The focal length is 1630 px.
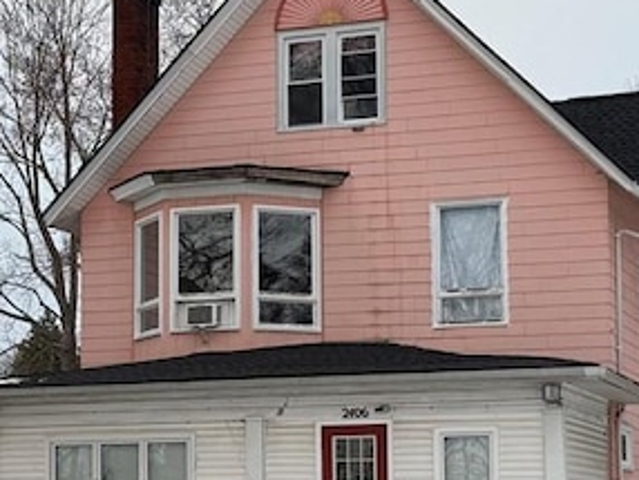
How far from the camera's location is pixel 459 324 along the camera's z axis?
2298 cm

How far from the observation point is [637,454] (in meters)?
25.1

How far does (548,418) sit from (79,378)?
634cm

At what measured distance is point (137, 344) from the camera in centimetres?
2398

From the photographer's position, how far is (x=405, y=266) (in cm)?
2325

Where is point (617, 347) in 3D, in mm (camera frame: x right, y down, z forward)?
(4115, 1491, 22936)

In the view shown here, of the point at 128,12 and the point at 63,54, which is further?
the point at 63,54

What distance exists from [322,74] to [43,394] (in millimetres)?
6327

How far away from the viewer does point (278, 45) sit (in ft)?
79.7

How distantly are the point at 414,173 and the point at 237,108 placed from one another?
115 inches

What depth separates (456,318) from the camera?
2302 centimetres

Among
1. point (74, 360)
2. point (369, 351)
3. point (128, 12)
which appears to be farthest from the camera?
point (74, 360)

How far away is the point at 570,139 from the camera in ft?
74.0

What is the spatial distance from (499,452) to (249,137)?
21.4 ft

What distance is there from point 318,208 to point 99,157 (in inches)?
137

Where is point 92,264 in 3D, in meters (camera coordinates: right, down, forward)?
(-3.48, 0.37, 24.79)

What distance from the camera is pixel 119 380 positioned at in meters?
21.5

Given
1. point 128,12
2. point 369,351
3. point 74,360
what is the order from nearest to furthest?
1. point 369,351
2. point 128,12
3. point 74,360

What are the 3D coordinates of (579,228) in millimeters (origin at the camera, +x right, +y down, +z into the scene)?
(3533, -147, 22593)

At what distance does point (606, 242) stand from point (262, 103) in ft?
17.9

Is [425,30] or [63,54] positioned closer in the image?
[425,30]

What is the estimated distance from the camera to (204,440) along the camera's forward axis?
21.5 m
